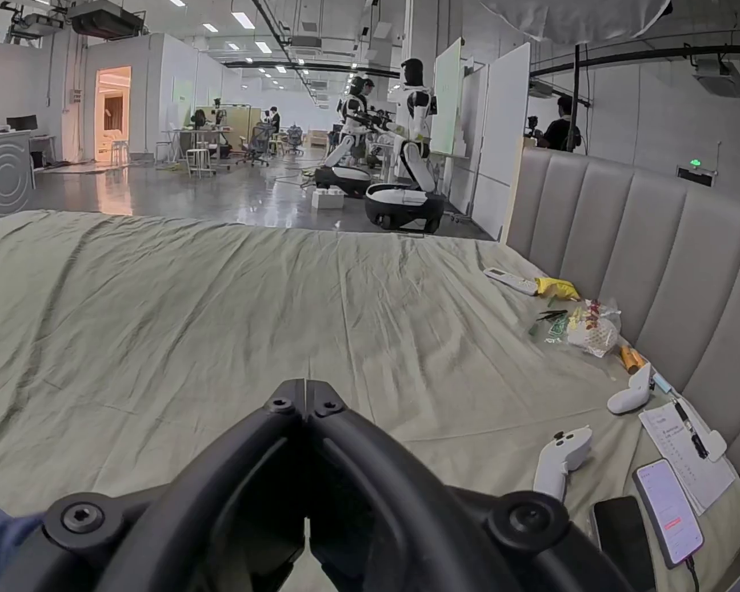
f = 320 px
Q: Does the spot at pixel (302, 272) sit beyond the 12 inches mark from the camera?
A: yes
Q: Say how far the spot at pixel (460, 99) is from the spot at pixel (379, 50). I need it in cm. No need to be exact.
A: 386 centimetres
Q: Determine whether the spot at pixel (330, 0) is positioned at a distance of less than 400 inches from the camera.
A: yes
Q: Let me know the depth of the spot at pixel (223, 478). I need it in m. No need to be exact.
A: 0.06 metres
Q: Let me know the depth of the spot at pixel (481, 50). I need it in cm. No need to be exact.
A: 528 centimetres
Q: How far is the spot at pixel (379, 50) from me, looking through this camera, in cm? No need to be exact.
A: 580 centimetres
